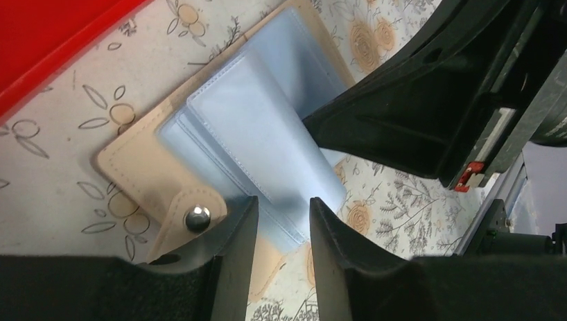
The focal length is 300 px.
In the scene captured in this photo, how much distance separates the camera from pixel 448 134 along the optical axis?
0.497 feet

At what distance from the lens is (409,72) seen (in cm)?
14.2

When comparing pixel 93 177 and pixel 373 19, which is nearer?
pixel 93 177

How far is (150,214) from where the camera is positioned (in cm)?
12.7

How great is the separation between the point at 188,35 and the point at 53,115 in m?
0.07

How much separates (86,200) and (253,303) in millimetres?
94

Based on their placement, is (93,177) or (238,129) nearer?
(93,177)

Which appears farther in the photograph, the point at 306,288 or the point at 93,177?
the point at 306,288

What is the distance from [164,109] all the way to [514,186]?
60.1 cm

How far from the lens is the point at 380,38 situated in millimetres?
266

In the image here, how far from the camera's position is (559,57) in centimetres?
11.4

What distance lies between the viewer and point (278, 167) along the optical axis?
6.10 inches

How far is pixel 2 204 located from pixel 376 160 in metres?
0.16

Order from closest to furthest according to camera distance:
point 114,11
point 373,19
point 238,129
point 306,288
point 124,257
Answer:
point 114,11
point 124,257
point 238,129
point 306,288
point 373,19

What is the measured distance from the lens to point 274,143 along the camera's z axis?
0.502ft

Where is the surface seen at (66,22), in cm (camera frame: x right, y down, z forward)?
(-6.2, -3.9, 8.5)

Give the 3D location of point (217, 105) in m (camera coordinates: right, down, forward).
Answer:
(-0.030, -0.025, 0.137)

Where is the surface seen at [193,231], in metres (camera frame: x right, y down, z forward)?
(-0.041, 0.032, 0.134)

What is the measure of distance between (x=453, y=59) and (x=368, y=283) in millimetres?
126

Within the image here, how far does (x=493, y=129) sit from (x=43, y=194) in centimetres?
18.6

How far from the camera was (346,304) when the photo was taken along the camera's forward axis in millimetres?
64

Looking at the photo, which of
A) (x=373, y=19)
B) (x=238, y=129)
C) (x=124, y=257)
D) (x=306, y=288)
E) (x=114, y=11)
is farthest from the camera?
(x=373, y=19)

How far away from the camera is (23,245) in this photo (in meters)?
0.10
